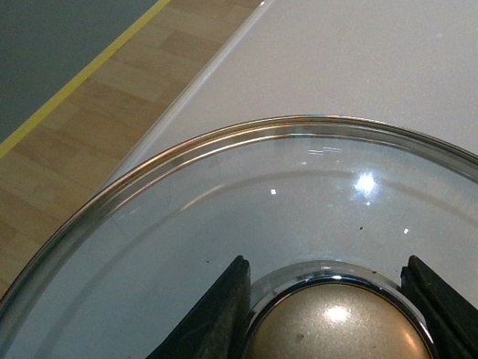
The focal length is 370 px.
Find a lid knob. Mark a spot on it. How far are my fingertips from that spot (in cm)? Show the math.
Where the fingertips would meet: pixel (323, 268), depth ≈ 10.2 cm
Lid knob: pixel (338, 355), depth ≈ 7.5 cm
Ahead = object depth − fingertip depth = 7.5 − 10.2 = -2.7 cm
Right of the fingertips ≈ 0.1 cm
Down from the fingertips ≈ 1.3 cm
Straight-line distance = √(ahead² + right² + down²) = √((-2.7)² + 0.1² + 1.3²) = 3.0 cm
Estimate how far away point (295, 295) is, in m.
0.08
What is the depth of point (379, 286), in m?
0.08
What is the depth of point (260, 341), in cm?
7.6
